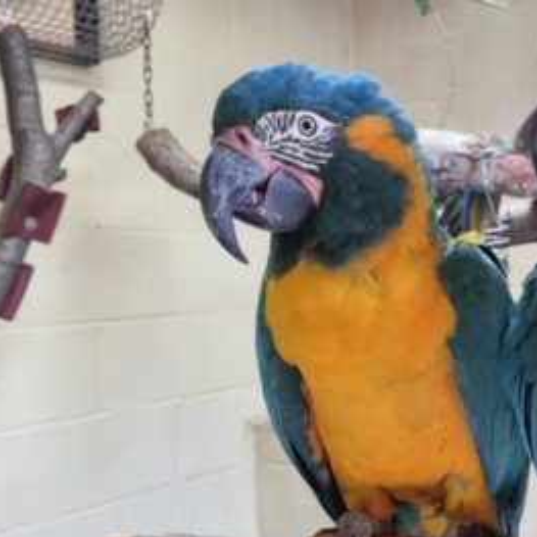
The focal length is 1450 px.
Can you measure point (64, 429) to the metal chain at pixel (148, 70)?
1.4 feet
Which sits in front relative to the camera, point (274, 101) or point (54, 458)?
point (274, 101)
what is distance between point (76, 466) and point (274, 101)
2.5 feet
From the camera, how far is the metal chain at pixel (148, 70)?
5.6 feet
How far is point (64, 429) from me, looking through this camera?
5.6 feet
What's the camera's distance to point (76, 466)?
5.6 feet
